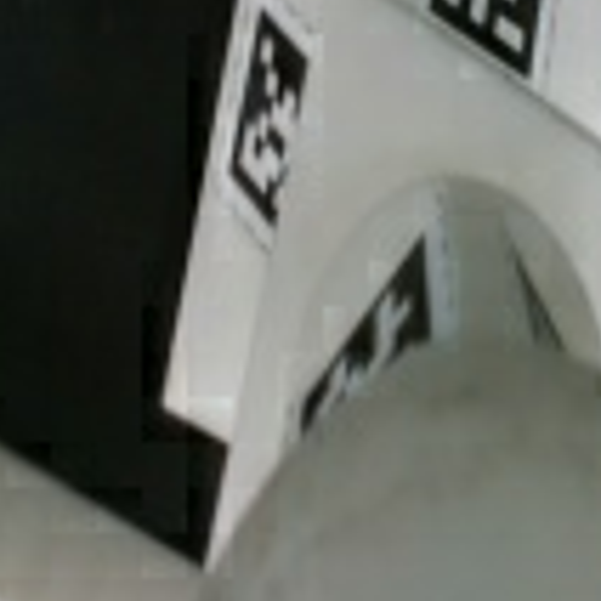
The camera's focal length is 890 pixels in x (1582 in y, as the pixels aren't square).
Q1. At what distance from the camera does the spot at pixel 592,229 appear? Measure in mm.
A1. ~121 millimetres

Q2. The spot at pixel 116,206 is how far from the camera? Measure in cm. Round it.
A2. ~19 centimetres

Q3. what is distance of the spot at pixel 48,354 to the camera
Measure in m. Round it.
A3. ~0.20 metres

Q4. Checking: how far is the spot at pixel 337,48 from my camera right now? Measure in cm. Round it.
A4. ~12 centimetres

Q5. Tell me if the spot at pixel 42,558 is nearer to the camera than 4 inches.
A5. No

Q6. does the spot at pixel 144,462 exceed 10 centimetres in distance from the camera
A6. Yes

